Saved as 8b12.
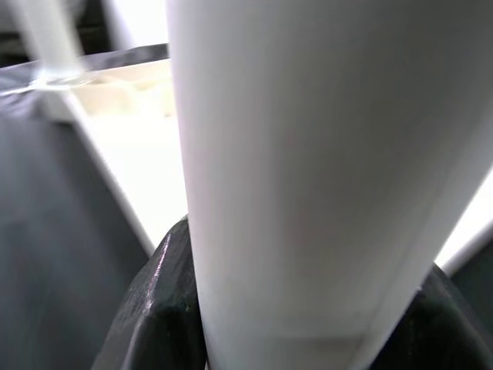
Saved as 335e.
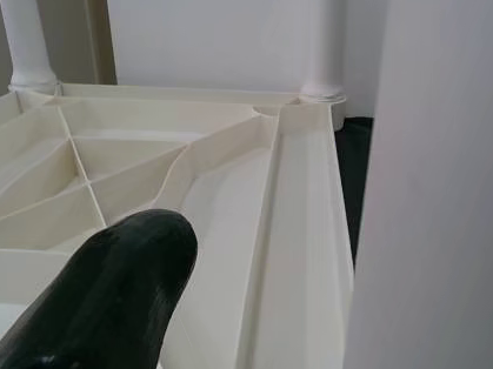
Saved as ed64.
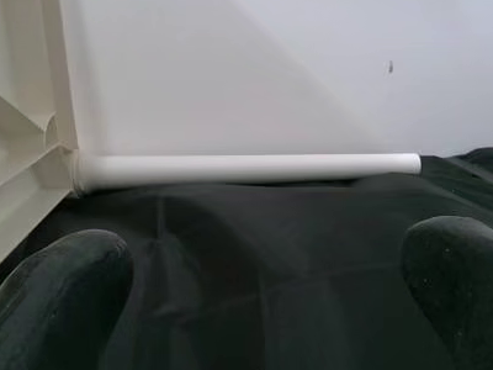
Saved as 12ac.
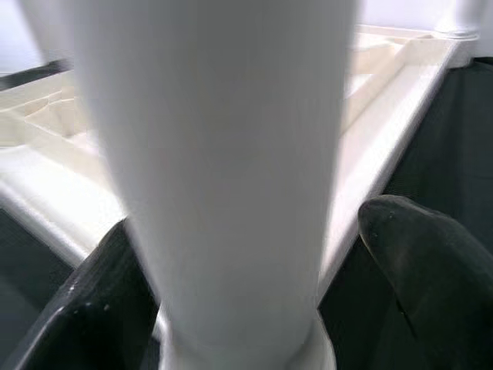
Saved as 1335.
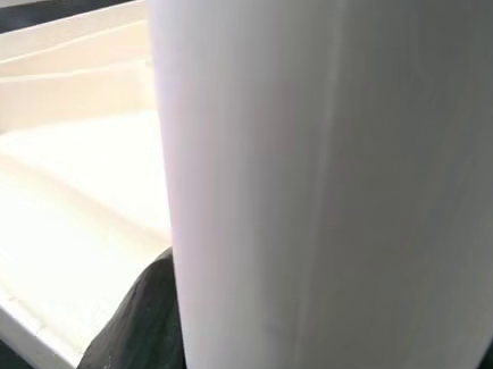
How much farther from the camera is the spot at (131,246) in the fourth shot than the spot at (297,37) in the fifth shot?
2.3 centimetres

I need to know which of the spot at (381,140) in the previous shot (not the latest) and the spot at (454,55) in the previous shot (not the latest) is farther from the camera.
The spot at (454,55) in the previous shot (not the latest)

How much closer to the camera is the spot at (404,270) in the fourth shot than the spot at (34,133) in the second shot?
37.6 centimetres

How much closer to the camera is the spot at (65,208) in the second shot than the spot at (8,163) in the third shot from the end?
7.4 centimetres

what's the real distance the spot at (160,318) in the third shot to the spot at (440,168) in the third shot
39.7 centimetres

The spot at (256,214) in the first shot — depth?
4.9 centimetres

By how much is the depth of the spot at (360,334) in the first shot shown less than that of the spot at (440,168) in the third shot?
52.0 centimetres

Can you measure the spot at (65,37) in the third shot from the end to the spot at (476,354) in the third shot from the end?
54.5 centimetres

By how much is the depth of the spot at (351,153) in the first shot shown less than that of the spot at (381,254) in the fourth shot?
4.3 centimetres

